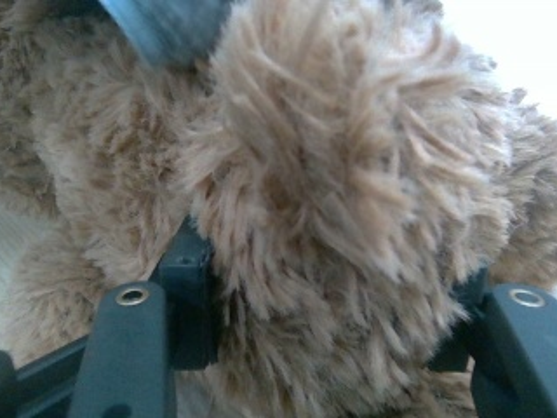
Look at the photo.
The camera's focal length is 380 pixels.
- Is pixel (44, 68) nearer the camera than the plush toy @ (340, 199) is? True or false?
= False.
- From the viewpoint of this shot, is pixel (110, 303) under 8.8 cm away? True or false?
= True.
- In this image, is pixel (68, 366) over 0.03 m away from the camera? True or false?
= True.
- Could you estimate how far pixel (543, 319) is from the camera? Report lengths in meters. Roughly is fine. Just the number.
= 0.06
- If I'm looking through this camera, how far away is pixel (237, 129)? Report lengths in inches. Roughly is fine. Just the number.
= 3
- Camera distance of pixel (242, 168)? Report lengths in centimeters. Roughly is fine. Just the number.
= 7
